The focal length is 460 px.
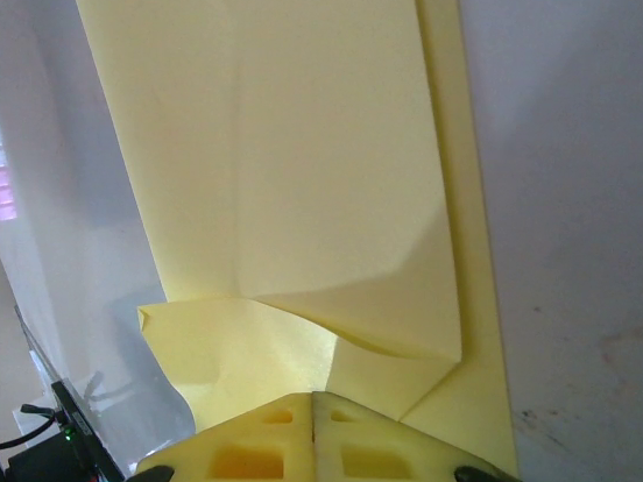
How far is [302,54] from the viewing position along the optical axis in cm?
6.8

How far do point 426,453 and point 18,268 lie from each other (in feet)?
1.714

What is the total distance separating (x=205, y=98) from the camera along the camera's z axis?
9.1 cm

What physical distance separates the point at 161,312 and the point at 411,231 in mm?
89

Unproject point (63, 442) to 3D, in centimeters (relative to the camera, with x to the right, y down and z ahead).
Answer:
(-24.4, 19.1, 41.8)

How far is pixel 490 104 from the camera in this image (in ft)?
0.157

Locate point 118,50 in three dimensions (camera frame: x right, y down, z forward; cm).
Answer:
(-5.1, -4.8, 11.4)

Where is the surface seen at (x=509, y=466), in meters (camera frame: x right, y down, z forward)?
(0.025, 0.030, 0.061)

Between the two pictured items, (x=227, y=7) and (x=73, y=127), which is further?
(x=73, y=127)

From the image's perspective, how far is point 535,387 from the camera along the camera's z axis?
0.055 metres

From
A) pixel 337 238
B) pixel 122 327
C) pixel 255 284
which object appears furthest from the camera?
pixel 122 327

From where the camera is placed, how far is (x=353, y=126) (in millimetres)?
64

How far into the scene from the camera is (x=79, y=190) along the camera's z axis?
183 millimetres

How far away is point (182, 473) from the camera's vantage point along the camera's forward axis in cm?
6.1

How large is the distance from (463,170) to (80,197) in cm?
17.5

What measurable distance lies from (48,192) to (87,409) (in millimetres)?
239

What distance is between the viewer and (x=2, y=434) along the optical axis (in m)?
0.670

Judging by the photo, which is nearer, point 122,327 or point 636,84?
point 636,84

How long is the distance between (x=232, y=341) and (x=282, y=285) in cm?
2.9

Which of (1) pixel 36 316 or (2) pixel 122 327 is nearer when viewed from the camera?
(2) pixel 122 327

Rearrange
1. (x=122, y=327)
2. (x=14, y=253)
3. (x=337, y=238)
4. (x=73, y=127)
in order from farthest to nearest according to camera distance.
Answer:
(x=14, y=253) → (x=122, y=327) → (x=73, y=127) → (x=337, y=238)

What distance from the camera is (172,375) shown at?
13.1 centimetres

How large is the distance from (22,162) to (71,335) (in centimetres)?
13.3
